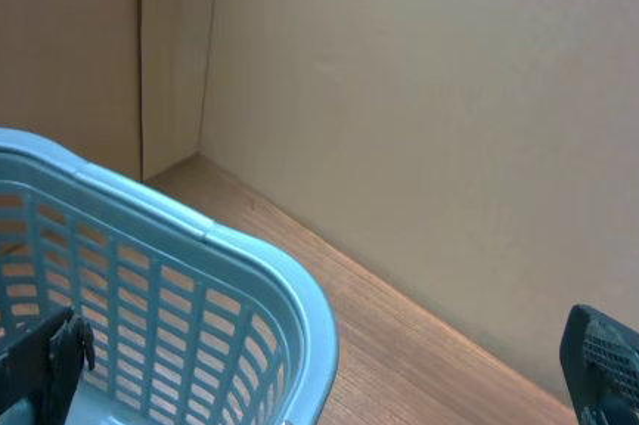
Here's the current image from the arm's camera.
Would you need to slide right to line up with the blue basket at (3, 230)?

no

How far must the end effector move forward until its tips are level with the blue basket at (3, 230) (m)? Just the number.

0.225

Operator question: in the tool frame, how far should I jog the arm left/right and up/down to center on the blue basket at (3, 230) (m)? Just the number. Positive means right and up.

[-0.239, -0.129]

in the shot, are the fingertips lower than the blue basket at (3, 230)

yes

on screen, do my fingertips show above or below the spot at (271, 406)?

above

